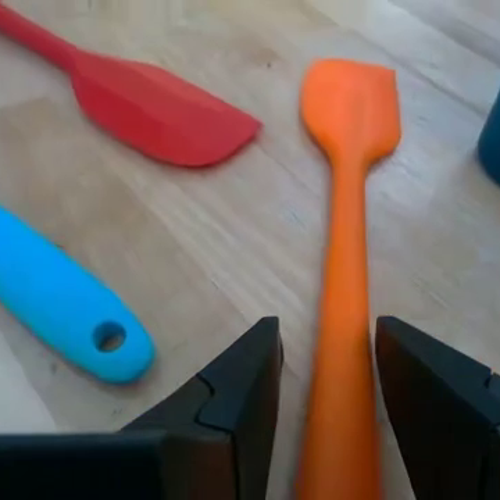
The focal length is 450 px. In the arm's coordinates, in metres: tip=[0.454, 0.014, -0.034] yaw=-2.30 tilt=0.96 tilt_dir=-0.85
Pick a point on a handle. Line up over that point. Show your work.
Handle: pixel (339, 403)
Going straight down, the gripper lands at: (320, 334)
Error right in the picture ≈ 0.003 m
Error up in the picture ≈ -0.017 m
Picture right, in the arm's axes = (cos(yaw), sin(yaw)) = (cos(-2.30), sin(-2.30)) = (-0.666, -0.746)
Picture up, in the arm's axes = (-sin(yaw), cos(yaw)) = (0.746, -0.666)
Move = error right × picture right + error up × picture up = 0.003 × (-0.666, -0.746) + (-0.017) × (0.746, -0.666) = (-0.015, 0.009) m
Target = tip + move = (0.454, 0.014) + (-0.015, 0.009) = (0.439, 0.023) m
Length of the move = √((-0.015)² + 0.009²) = 0.017 m
Already lined up (within 0.02 m)? 0.017 < 0.02, so yes
